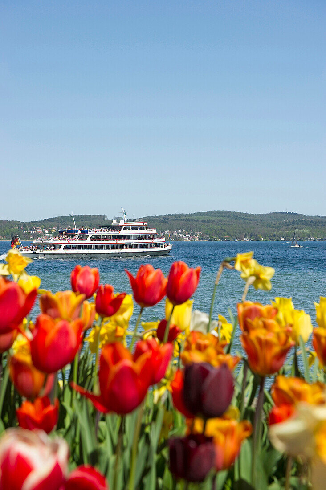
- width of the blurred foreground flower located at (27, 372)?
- ~6.9 cm
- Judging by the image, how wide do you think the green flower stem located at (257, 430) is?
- ~0.8 cm
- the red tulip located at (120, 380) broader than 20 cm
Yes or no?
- No
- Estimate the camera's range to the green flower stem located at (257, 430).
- ~83.7 cm
